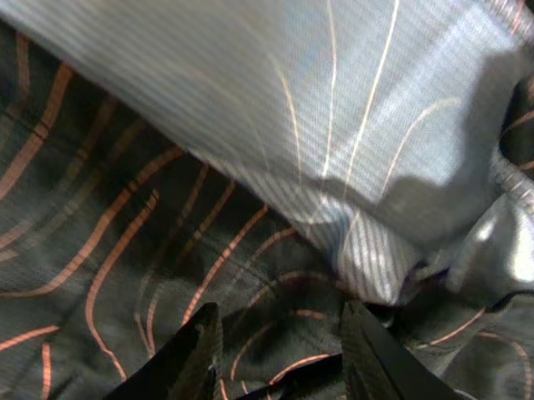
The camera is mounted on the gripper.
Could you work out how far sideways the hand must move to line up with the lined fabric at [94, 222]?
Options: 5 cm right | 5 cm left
5 cm left
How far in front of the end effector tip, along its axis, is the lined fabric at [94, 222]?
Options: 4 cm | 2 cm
2 cm
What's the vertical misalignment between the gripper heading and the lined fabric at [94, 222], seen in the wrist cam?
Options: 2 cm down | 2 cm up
2 cm up
